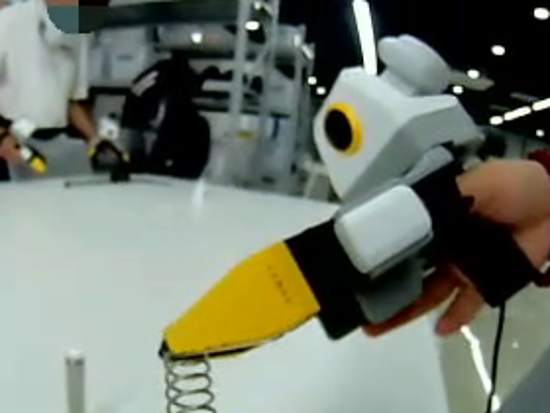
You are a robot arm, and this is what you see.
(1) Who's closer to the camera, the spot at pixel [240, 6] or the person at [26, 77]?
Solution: the person at [26, 77]
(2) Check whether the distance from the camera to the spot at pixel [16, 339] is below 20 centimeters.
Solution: no
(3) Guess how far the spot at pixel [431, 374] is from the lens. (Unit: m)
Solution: ~0.369 meters
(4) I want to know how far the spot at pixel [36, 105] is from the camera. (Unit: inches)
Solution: ~52.4 inches
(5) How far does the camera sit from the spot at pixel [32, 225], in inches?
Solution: ~26.9 inches
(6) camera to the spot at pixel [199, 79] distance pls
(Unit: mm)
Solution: ~2331 millimeters
